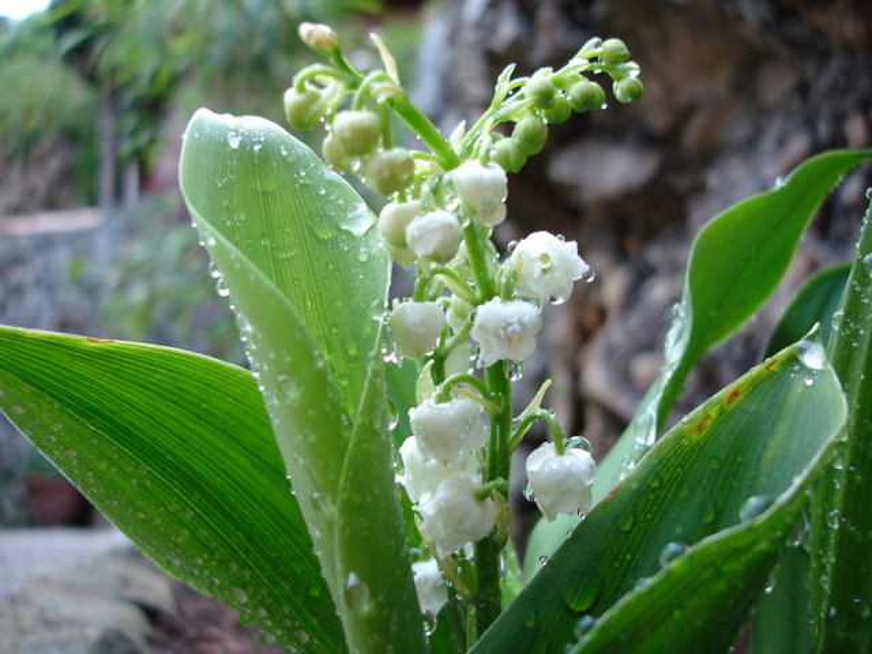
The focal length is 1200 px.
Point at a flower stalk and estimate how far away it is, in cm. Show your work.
Pixel: (465, 299)
Edges: (378, 42), (487, 626)
Apparent span = sqrt((487 - 378)^2 + (626 - 42)^2) = 594 px
Real span: about 6.6 cm
Distance from the camera = focal length * real span / apparent span = 1200 * 6.6 / 594 = 13.3 cm
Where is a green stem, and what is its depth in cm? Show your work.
Pixel: (495, 473)
Edges: (484, 631), (503, 361)
Apparent span = sqrt((503 - 484)^2 + (631 - 361)^2) = 271 px
Real span: about 3.1 cm
Distance from the camera = focal length * real span / apparent span = 1200 * 3.1 / 271 = 13.7 cm
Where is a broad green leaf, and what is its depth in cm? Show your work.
Pixel: (718, 303)
Edges: (536, 556), (835, 150)
Apparent span = sqrt((835 - 536)^2 + (556 - 150)^2) = 504 px
Real span: about 7.4 cm
Distance from the camera = focal length * real span / apparent span = 1200 * 7.4 / 504 = 17.6 cm
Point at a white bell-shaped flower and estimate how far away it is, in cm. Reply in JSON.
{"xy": [457, 512], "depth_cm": 13.0}
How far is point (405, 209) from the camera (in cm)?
12.8
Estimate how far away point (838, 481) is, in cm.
14.4
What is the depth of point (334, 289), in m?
0.141
